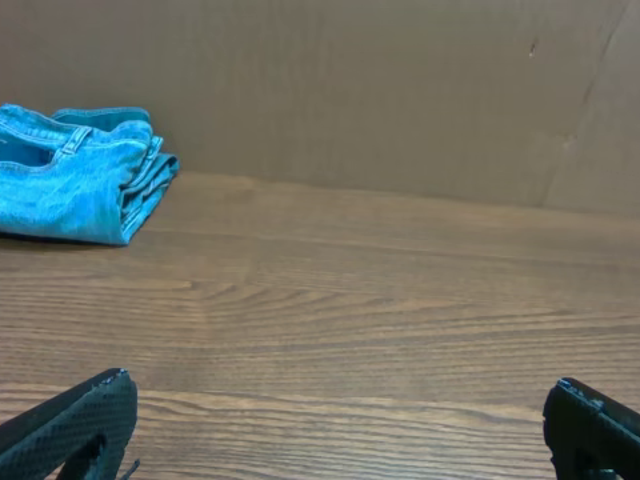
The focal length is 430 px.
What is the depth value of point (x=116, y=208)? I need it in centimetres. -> 40.9 centimetres
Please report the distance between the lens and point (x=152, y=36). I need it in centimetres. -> 51.6 centimetres
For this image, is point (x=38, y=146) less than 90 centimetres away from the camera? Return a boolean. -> true
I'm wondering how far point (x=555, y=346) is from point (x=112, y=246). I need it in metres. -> 0.422 metres
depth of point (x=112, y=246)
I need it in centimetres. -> 43.1 centimetres
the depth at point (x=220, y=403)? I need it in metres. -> 0.287 metres
